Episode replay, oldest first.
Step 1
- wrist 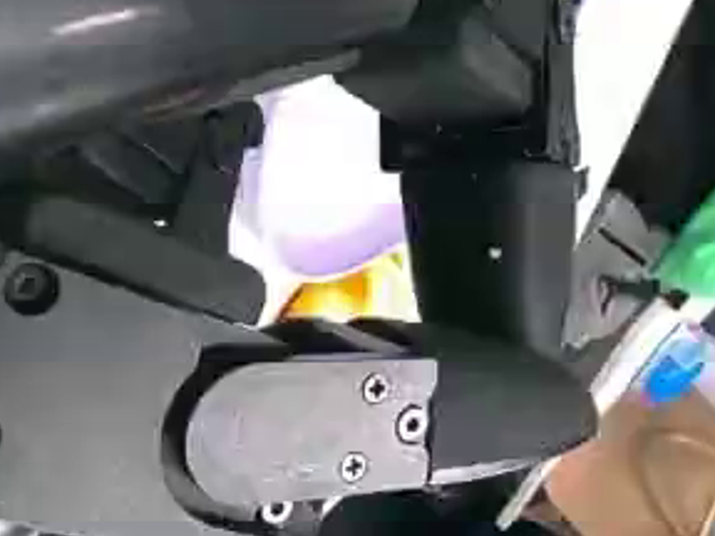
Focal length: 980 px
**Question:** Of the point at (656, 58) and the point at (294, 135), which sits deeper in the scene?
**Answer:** point at (656, 58)

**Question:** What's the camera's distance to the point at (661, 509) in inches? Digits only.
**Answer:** 58.3

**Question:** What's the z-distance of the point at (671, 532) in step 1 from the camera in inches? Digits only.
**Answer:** 57.7

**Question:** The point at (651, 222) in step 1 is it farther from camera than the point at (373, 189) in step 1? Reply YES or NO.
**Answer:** YES.

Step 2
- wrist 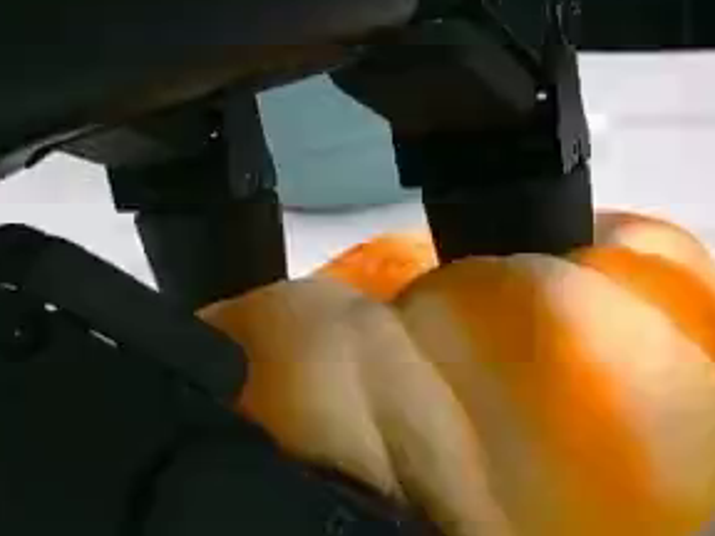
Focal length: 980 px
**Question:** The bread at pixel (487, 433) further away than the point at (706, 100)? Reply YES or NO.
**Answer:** NO.

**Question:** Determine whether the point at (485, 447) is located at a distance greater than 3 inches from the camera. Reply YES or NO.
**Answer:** YES.

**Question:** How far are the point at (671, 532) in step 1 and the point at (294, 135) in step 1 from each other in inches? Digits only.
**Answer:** 51.5

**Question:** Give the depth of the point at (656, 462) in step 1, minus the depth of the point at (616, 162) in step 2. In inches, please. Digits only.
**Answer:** 47.1

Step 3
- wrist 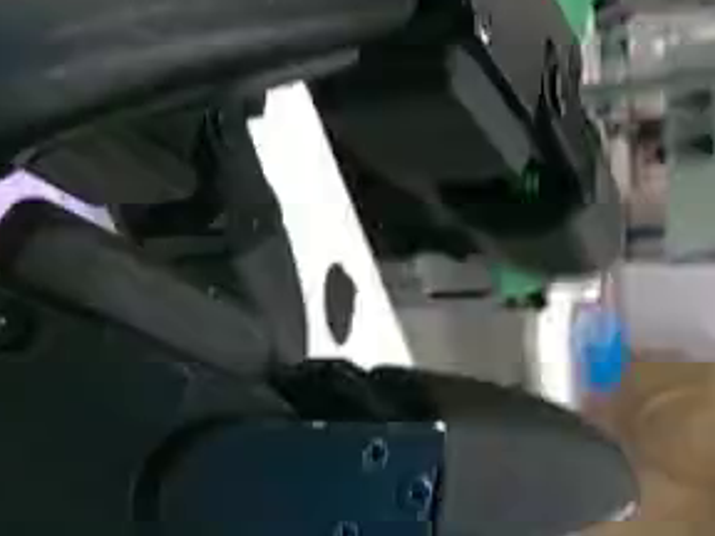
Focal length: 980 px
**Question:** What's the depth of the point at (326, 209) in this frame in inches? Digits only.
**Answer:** 26.4

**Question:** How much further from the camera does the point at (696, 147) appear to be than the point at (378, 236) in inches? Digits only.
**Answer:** 17.6

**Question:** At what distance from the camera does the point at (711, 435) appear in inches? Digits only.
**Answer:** 55.9

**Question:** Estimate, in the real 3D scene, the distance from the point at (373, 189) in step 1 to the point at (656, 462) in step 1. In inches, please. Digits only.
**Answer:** 48.7

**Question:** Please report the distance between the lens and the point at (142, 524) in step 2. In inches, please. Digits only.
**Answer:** 3.6

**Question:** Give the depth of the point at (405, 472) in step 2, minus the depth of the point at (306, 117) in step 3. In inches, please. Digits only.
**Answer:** -20.8

